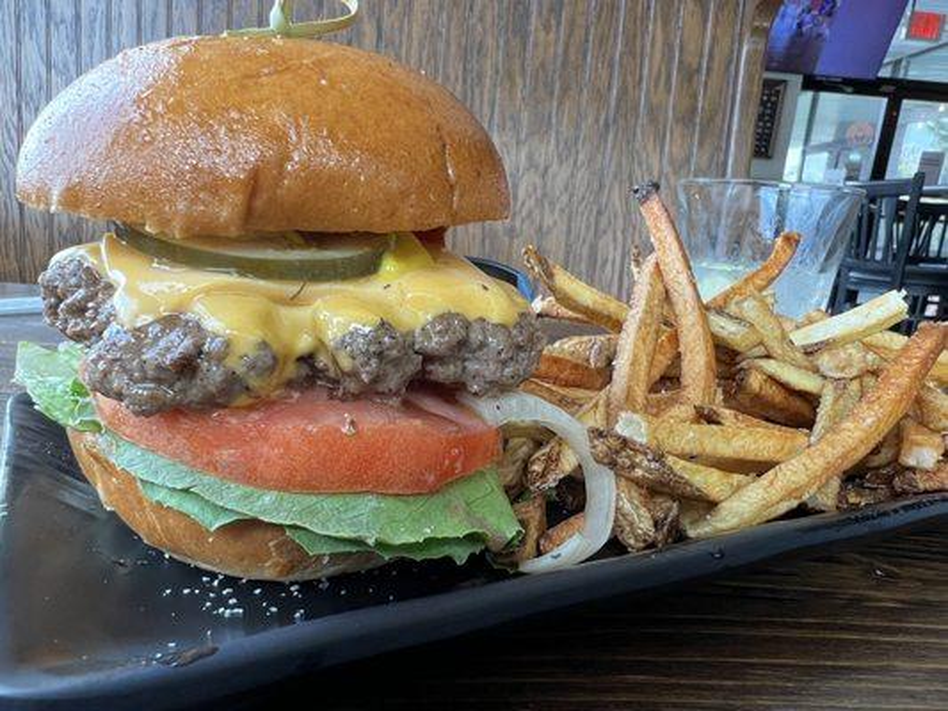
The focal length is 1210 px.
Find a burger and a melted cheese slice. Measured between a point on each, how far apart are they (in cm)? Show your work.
Burger: at (278, 304), depth: about 27.4 cm
Melted cheese slice: at (297, 303), depth: about 27.7 cm
Gap across the image: about 0.4 cm
Depth gap = 27.7 - 27.4 = 0.3 cm
Distance = sqrt(gap across the image^2 + depth gap^2) = sqrt(0.4^2 + 0.3^2) = 0.5 cm
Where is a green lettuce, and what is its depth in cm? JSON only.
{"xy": [297, 514], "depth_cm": 27.0}
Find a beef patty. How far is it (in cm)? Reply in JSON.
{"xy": [217, 381], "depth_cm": 26.3}
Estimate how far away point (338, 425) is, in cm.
27.2
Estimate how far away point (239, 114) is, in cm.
26.9
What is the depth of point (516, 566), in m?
0.286
